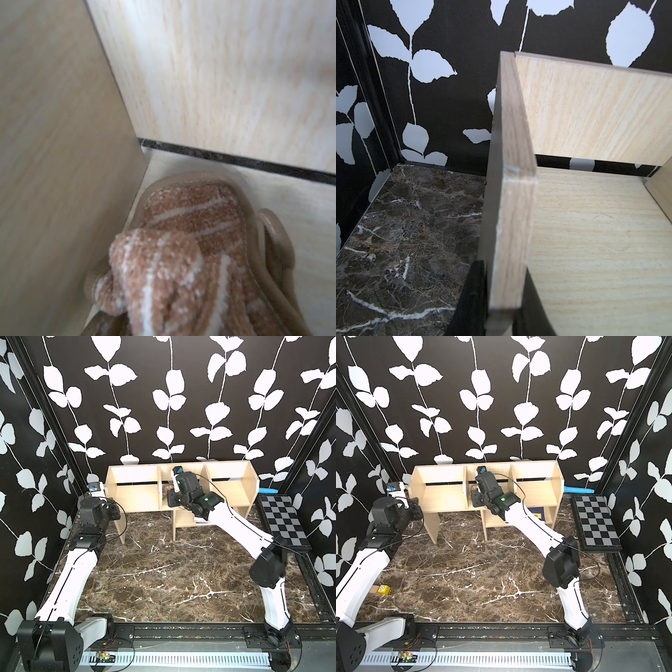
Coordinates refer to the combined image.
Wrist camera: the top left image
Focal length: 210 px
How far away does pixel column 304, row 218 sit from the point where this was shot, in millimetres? I'd say 110 millimetres.
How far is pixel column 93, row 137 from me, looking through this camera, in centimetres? I'd say 9.0 centimetres.
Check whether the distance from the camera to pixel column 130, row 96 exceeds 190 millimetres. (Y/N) N
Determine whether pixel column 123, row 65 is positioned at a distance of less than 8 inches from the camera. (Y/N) Y
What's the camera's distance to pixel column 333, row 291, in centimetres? It's roughly 10.2 centimetres from the lens.
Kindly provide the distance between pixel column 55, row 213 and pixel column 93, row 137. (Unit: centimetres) I get 3.2 centimetres.
